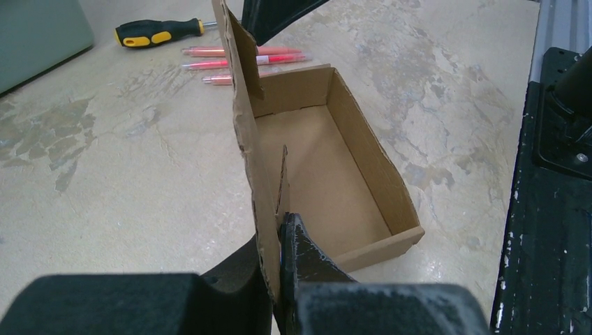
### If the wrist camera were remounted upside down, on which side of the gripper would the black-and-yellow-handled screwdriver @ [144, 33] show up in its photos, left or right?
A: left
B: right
B: right

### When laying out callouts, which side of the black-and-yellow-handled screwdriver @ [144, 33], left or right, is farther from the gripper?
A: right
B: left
B: left

